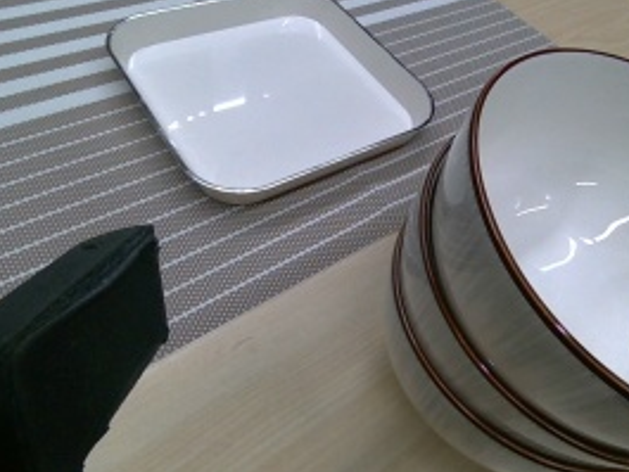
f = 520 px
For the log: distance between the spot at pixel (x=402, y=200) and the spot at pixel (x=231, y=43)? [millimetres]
Roughly 155 mm.
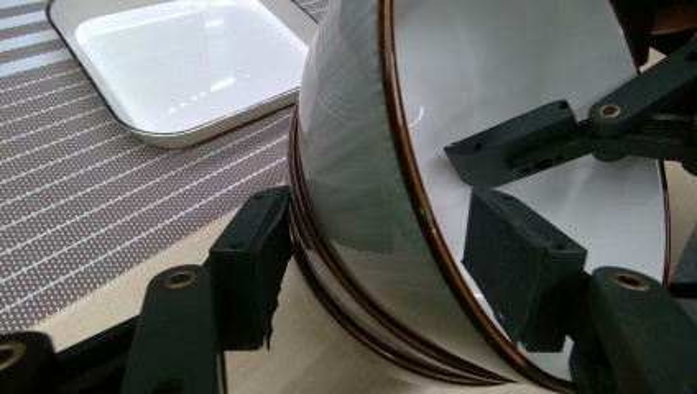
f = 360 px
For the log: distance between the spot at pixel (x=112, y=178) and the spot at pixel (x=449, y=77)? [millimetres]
Roughly 172 mm.
